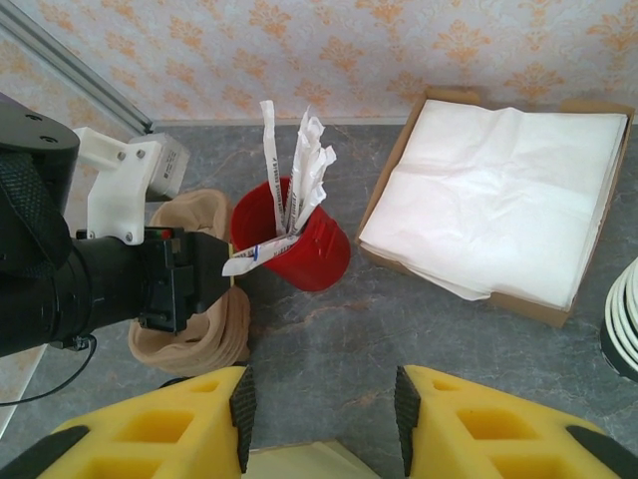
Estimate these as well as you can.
If you ran np.fliplr on the photo, which side would the white napkin at pixel (x=490, y=205) appear on, left or right? -> Left.
Suppose another picture is butted against this photo's left edge. Is the white napkin at pixel (x=490, y=205) nearer that shared border than the opposite edge? -> No.
